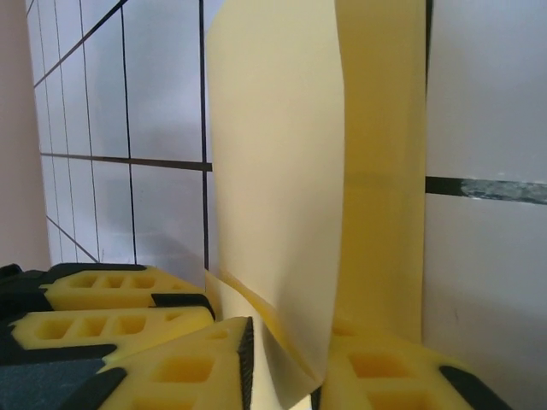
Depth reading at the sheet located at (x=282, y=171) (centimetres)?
Along the camera's viewing axis, the sheet located at (x=282, y=171) is 10.0 centimeters out.
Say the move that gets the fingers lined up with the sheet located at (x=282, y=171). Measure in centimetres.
Centering the claw on the sheet located at (x=282, y=171) means moving it 0.1 centimeters to the right and 3.8 centimeters up.
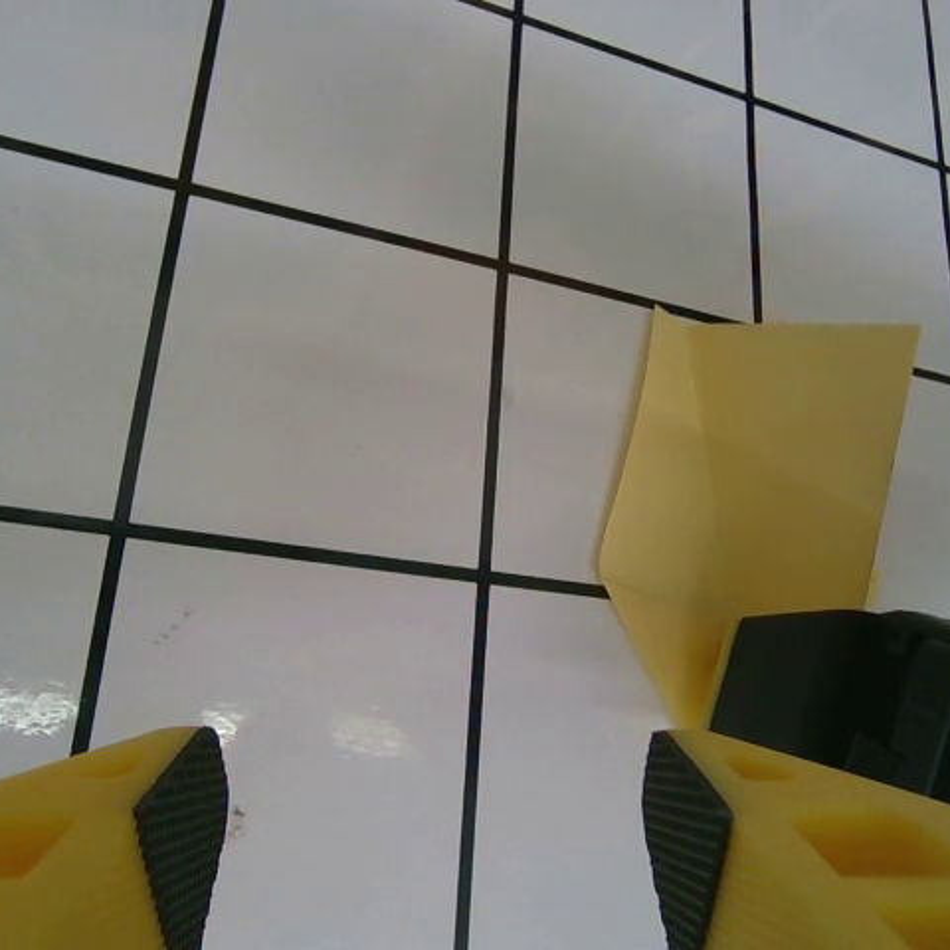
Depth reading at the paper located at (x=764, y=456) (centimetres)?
Along the camera's viewing axis, the paper located at (x=764, y=456) is 26.7 centimeters out.
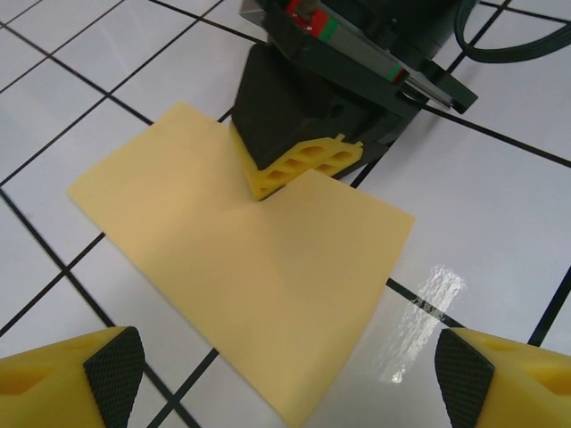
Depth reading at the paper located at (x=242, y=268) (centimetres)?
Along the camera's viewing axis, the paper located at (x=242, y=268) is 17.6 centimeters out.
